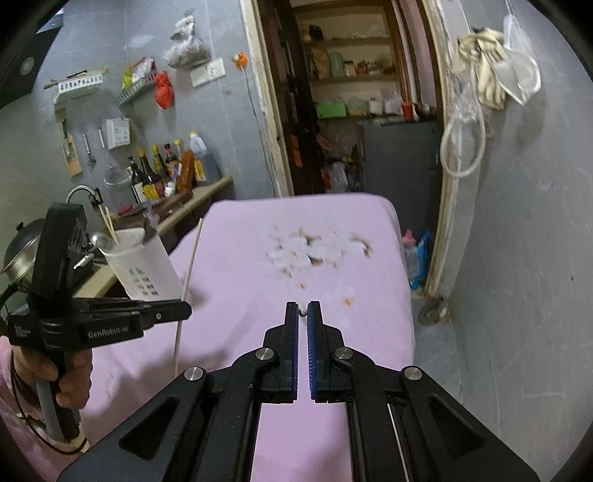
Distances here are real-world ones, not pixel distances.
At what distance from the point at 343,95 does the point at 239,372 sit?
2237 mm

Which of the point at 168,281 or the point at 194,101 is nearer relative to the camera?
the point at 168,281

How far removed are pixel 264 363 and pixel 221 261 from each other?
373mm

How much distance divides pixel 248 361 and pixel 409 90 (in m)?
2.109

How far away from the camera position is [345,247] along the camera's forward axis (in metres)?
0.389

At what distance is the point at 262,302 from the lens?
0.313 meters

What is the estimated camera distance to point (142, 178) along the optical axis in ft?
2.787

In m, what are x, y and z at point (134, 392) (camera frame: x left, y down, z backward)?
(0.209, 0.182, -0.192)

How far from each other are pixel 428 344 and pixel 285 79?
1.834m

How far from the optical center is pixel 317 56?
4.755 ft

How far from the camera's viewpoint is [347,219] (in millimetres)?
466

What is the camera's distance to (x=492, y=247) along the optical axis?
58.9 cm

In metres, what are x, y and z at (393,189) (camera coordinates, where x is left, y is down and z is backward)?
(-0.536, -0.341, -1.168)

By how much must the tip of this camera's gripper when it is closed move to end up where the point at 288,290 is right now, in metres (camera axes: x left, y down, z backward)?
(0.015, 0.022, -0.196)

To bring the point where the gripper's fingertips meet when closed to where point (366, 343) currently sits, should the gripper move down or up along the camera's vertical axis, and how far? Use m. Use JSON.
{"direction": "down", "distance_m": 0.067}

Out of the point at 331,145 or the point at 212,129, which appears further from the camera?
the point at 331,145

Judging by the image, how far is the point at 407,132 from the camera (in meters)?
0.972

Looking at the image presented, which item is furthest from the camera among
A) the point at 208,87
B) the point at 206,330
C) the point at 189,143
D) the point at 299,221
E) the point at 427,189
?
the point at 427,189

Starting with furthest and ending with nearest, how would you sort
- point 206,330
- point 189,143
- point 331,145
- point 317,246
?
point 331,145 → point 189,143 → point 317,246 → point 206,330

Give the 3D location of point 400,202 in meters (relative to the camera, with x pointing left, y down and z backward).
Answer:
(-0.587, -0.278, -1.203)

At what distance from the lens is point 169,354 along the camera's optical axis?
250 millimetres

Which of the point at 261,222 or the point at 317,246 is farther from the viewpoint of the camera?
the point at 261,222

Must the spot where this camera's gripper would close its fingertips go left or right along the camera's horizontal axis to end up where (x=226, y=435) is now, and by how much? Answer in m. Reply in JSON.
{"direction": "left", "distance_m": 0.018}

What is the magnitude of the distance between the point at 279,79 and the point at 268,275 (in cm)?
91.9

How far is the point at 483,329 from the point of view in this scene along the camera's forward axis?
600mm

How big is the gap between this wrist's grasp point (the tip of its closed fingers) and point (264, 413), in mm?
141

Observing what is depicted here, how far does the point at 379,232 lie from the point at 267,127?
66.3cm
